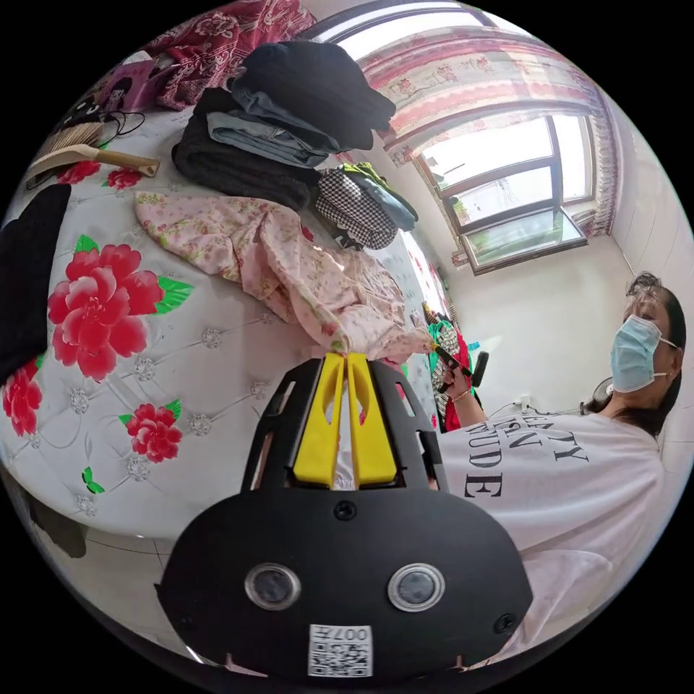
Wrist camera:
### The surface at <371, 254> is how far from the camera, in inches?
31.5 inches

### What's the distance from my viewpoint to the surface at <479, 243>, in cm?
187.5 centimeters

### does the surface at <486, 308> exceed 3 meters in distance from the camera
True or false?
false

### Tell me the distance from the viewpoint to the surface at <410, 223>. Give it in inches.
18.9 inches

